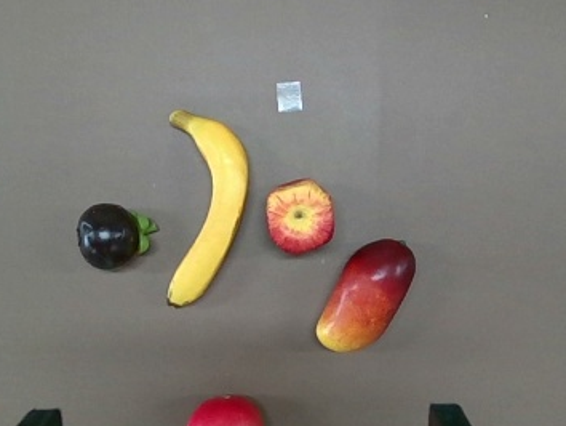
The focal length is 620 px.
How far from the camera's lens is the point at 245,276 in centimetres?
62.6

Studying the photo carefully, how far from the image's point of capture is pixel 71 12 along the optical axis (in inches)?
24.18

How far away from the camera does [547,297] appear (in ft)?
2.045

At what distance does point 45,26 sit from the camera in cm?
61.5

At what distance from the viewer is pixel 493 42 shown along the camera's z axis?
615mm

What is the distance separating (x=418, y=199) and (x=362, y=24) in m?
0.184

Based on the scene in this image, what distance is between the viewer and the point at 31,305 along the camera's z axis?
627 millimetres

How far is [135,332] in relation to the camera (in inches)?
24.72

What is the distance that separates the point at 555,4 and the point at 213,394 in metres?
0.524

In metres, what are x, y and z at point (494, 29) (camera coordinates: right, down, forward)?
(0.214, -0.185, 0.614)

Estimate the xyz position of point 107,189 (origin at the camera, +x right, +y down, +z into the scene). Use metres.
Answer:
(-0.175, -0.024, 0.622)

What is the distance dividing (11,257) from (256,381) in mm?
275

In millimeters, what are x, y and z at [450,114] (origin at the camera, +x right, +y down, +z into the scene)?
(168, -99, 619)

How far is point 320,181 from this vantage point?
0.622m

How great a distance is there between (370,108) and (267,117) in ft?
0.339

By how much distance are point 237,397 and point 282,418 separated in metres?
0.054

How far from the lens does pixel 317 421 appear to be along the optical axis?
0.630 metres

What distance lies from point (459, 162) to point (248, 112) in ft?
0.715
